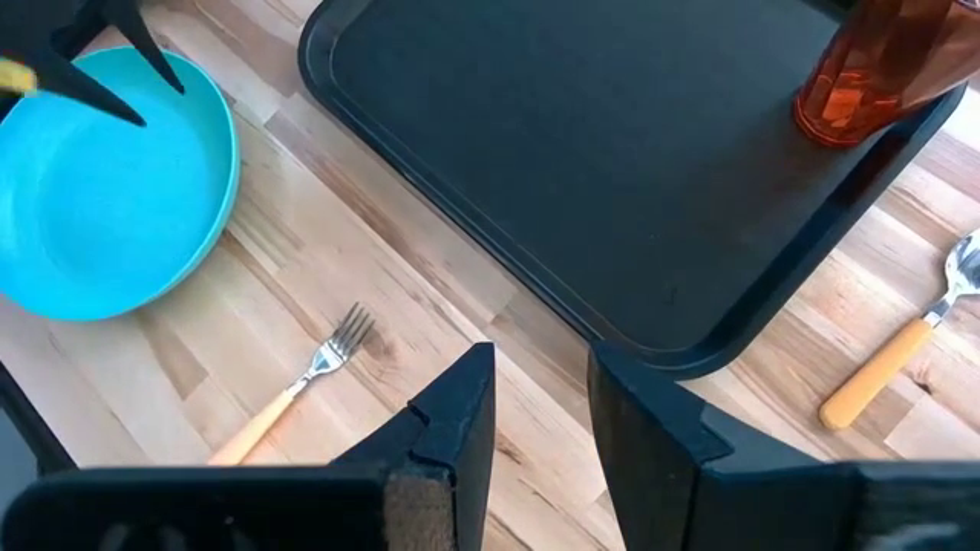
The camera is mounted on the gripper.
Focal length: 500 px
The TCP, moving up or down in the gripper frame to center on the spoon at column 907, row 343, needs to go 10.7 centimetres down.
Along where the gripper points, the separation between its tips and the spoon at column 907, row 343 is 20.8 centimetres.
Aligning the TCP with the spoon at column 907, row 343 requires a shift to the right.
